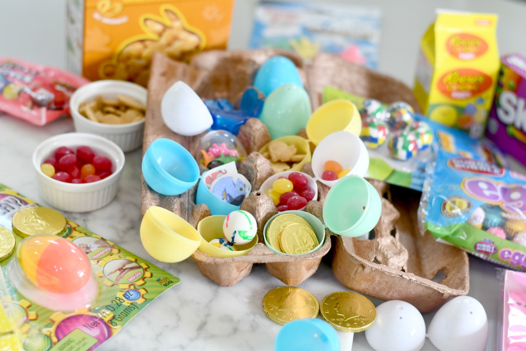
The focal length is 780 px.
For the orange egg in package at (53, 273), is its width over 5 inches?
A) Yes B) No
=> B) No
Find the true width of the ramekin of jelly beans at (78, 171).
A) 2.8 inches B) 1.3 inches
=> A) 2.8 inches
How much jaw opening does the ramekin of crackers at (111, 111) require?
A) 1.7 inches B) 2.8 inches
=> B) 2.8 inches
